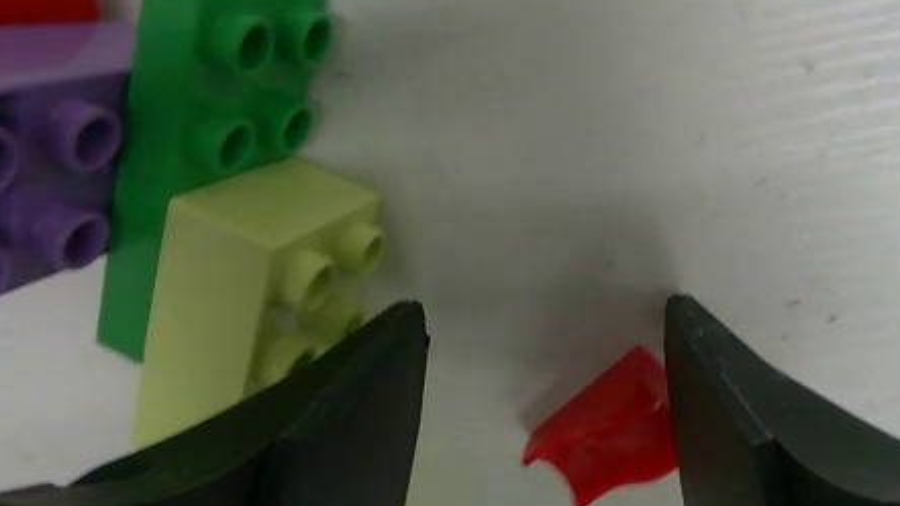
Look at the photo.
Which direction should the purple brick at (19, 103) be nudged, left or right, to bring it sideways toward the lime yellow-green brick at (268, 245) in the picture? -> Right.
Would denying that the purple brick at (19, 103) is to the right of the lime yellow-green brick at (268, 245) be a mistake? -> No.
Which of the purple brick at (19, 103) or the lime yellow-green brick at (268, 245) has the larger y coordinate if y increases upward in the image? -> The purple brick.
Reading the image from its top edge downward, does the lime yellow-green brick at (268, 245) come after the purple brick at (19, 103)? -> Yes.
